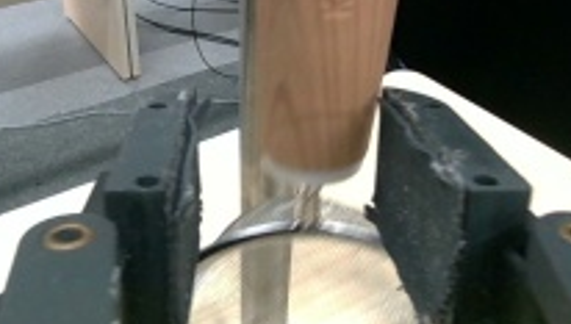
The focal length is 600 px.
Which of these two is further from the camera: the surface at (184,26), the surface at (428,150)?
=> the surface at (184,26)
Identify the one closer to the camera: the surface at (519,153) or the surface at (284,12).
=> the surface at (284,12)
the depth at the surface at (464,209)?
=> 0.080 m
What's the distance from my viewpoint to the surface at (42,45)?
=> 2.015 m
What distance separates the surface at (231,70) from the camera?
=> 1.958 m
